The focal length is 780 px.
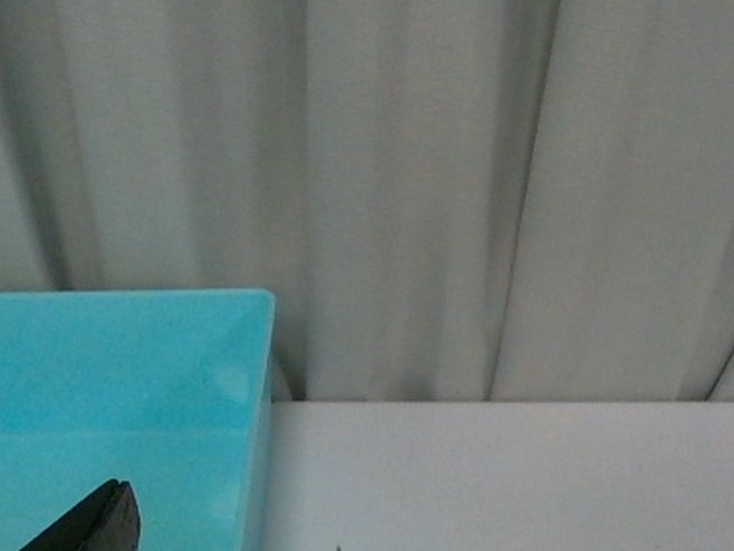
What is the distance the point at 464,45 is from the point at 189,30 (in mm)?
139

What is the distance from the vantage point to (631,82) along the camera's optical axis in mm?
404

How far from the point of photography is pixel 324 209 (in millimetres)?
445

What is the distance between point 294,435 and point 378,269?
0.12 metres

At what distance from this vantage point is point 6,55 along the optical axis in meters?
0.41

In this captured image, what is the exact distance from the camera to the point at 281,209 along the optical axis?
1.511ft

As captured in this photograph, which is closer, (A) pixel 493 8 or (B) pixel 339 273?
(A) pixel 493 8

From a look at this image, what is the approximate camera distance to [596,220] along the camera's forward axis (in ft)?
1.47

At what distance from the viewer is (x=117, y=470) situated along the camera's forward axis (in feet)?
1.52

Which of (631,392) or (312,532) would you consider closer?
(312,532)

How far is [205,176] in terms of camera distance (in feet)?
1.45

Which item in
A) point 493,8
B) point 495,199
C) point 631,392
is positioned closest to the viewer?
point 493,8

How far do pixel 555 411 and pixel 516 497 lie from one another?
90 millimetres

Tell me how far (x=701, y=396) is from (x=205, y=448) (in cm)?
34.0

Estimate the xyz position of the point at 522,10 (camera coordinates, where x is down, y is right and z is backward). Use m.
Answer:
(-0.135, 0.080, -0.405)

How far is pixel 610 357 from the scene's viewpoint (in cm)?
50.8

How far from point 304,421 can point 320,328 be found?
0.07 meters

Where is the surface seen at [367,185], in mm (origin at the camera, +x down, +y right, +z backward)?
(-50, 0, -438)

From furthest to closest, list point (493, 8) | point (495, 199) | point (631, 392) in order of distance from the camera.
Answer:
point (631, 392)
point (495, 199)
point (493, 8)

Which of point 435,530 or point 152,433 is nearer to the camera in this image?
point 435,530

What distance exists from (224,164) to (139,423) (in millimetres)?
176

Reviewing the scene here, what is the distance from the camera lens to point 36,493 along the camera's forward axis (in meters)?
0.45

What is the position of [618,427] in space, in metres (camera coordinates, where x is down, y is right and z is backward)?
(0.101, 0.167, -0.510)
